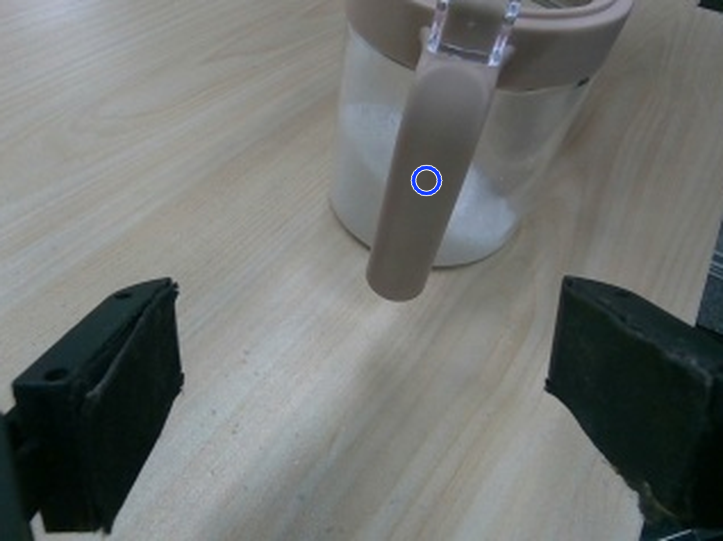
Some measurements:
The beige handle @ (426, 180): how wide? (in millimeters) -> 18
